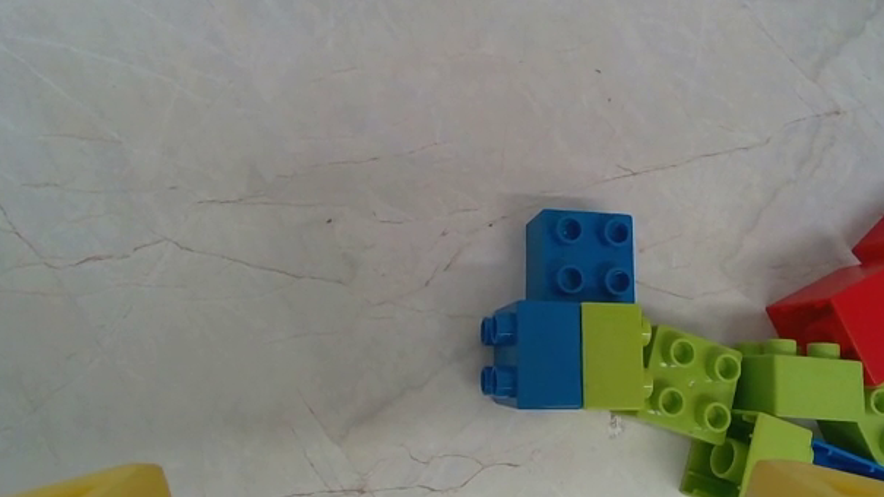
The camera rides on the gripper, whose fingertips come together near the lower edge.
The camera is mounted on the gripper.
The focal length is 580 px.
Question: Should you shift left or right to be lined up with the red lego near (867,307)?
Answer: The answer is right.

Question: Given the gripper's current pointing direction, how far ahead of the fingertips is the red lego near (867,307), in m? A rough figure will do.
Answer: That'd be 0.10 m.

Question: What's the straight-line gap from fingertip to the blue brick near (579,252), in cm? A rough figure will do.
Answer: I estimate 11 cm.

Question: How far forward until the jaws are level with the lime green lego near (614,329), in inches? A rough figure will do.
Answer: Around 3 in to go.

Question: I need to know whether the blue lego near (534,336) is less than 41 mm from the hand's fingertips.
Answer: No.

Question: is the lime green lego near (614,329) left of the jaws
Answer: No.

